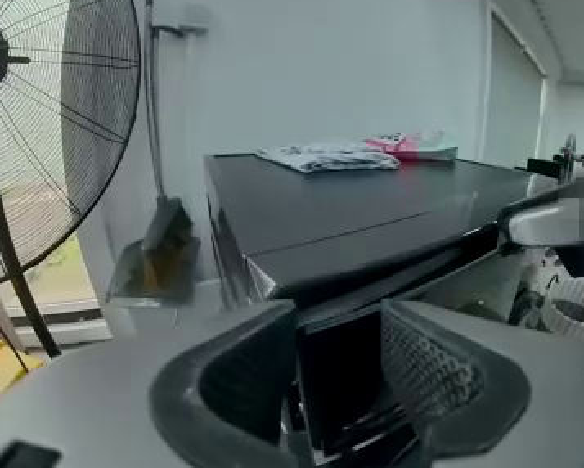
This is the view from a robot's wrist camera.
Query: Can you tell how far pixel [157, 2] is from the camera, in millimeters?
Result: around 496 millimeters
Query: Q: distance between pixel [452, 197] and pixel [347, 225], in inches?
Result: around 5.7 inches
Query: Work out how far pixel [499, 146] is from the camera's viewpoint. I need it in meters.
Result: around 2.111 meters
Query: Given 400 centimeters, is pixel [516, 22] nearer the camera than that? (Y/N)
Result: Y
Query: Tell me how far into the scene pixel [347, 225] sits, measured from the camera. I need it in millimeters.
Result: around 181 millimeters
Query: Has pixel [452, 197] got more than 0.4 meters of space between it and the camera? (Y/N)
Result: N
